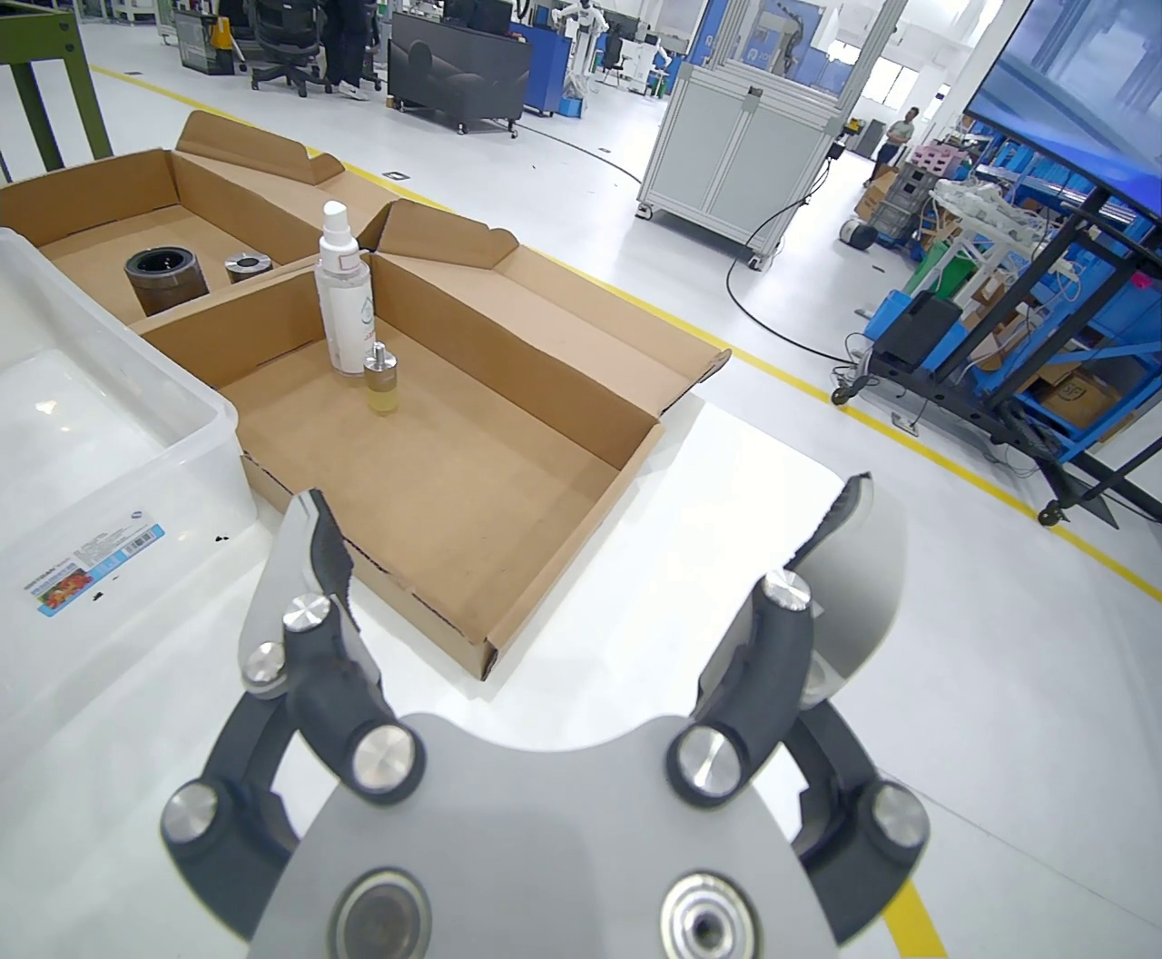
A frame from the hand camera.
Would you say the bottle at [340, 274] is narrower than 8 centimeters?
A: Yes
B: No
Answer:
A: Yes
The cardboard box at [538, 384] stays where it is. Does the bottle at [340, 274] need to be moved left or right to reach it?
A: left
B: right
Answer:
B: right
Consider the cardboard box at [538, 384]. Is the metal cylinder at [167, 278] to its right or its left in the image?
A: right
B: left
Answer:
B: left
